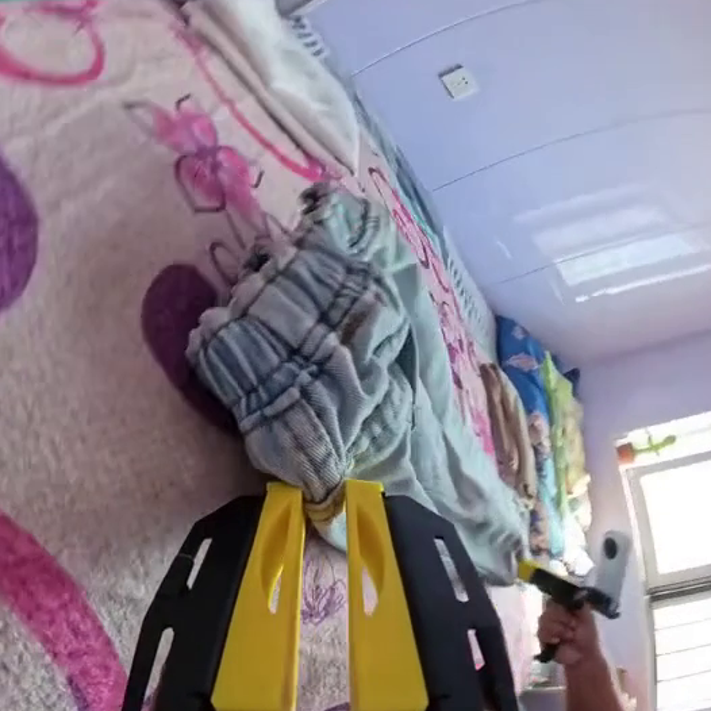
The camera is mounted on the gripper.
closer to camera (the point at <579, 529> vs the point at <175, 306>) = the point at <175, 306>
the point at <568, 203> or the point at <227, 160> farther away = the point at <568, 203>
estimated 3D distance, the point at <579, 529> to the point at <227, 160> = 224 centimeters
